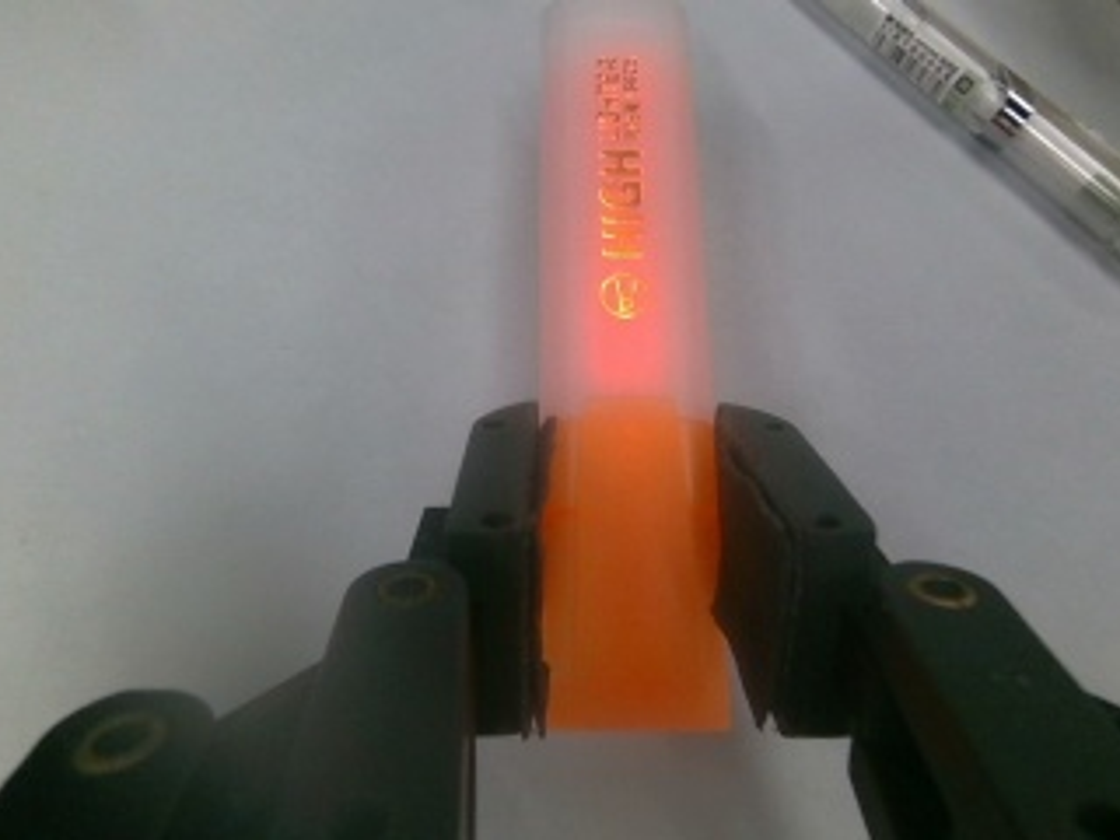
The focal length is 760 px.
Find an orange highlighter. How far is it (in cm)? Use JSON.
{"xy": [628, 530], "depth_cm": 7.9}
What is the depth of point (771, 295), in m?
0.143
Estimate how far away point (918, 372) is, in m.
0.137
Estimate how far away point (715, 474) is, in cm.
8.5
